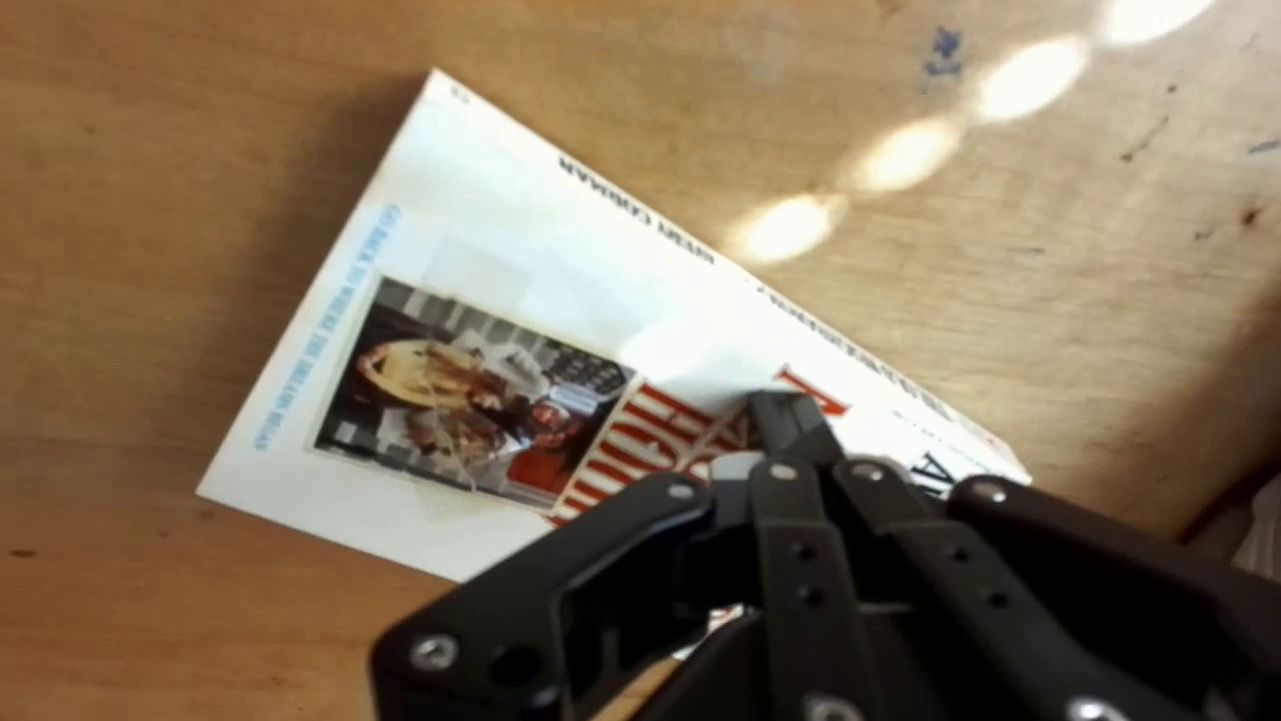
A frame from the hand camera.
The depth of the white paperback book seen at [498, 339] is 15.4 cm.
